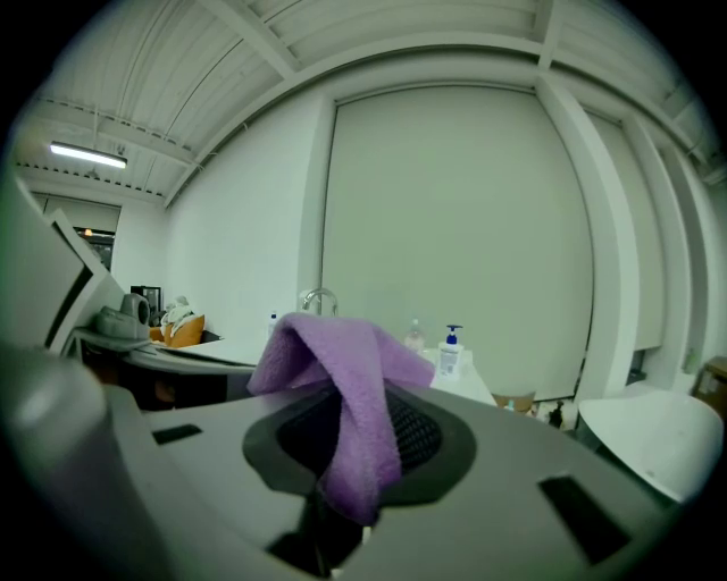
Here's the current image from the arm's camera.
Estimate the camera's range to the cloth at pixel <340, 376>. No need to be exact. Don't use digits.

three inches

Which sits closer to the camera, the point at <244, 169> or the point at <484, 288>, in this frame?

the point at <484, 288>

Where along the depth axis is the point at <304, 204>, counting from the camera? No need to be exact. Don't use digits.

thirty-one inches

What's nearer the camera in this picture, the point at <233, 173> or the point at <372, 173>?

the point at <372, 173>

how far between the point at <372, 173> and the cloth at pixel <340, 376>
No need to be exact. Don't use digits.

forty-one inches

